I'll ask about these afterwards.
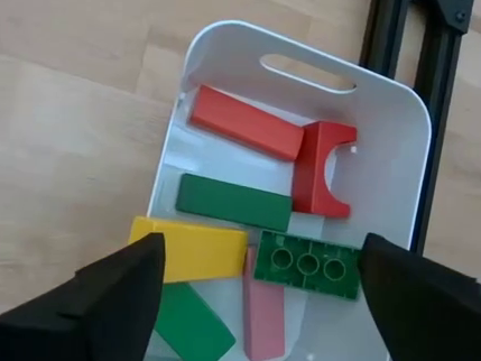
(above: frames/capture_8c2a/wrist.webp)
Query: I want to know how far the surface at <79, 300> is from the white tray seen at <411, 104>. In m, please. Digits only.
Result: 0.198
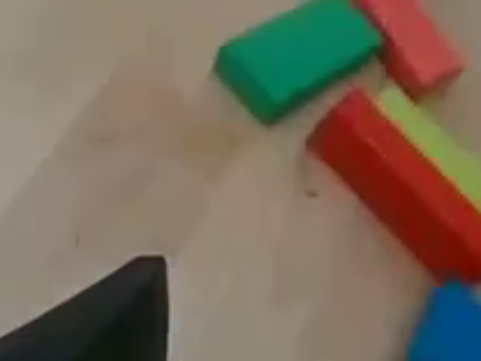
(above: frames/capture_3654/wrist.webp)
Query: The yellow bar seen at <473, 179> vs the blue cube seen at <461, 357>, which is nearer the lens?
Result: blue cube
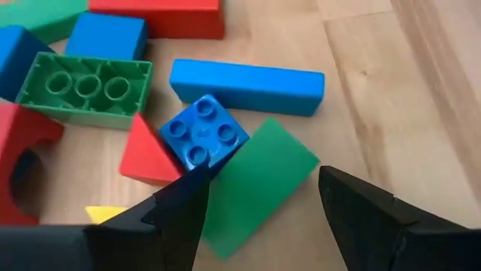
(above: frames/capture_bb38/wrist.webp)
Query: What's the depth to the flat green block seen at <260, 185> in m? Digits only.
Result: 0.108
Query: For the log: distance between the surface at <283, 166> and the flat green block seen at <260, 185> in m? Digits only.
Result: 0.013
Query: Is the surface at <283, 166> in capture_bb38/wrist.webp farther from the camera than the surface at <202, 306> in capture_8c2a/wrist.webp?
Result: No
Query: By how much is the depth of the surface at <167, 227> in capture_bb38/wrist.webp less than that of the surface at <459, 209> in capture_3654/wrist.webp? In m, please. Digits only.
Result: 0.181
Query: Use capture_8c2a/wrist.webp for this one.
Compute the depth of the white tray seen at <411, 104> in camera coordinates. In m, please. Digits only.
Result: 0.204
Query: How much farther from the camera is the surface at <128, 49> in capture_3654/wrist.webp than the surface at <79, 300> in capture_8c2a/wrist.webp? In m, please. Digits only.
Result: 0.195
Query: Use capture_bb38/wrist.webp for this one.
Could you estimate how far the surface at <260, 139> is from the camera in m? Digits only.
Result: 0.109
